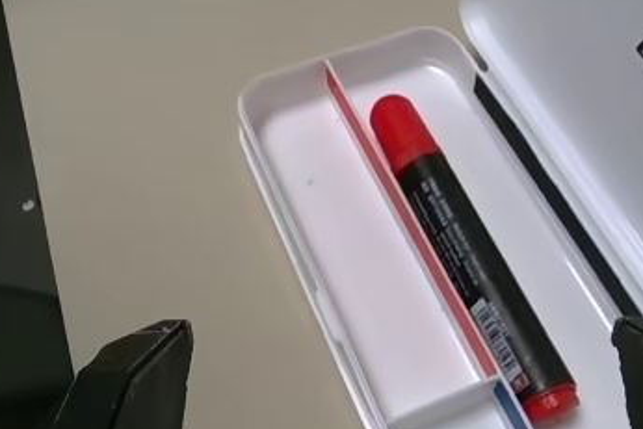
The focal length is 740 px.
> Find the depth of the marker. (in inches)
~7.9 inches
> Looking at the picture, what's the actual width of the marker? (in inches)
~0.7 inches
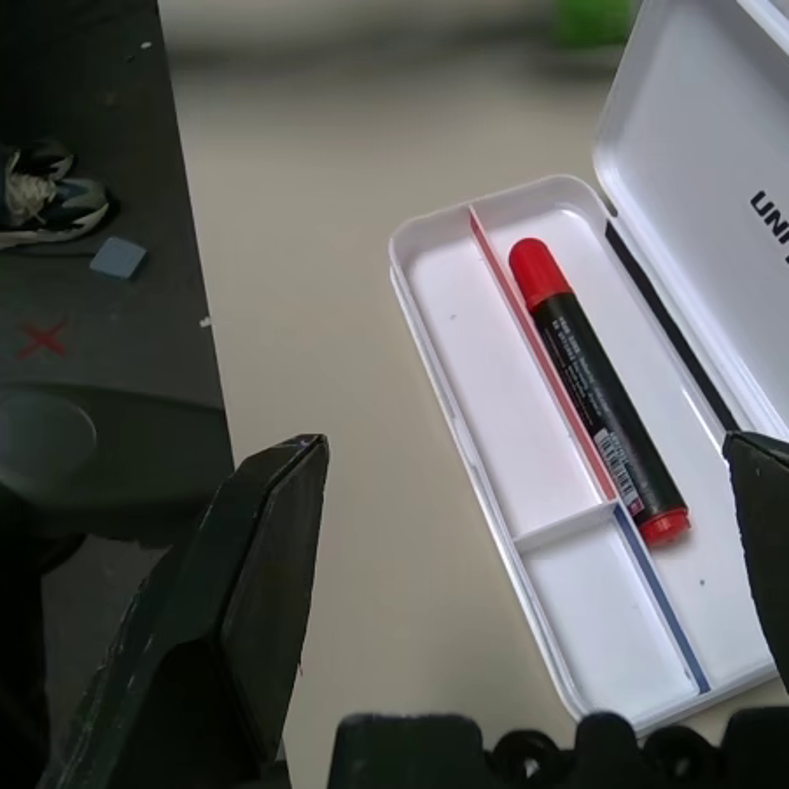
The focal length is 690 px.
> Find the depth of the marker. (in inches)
~8.2 inches
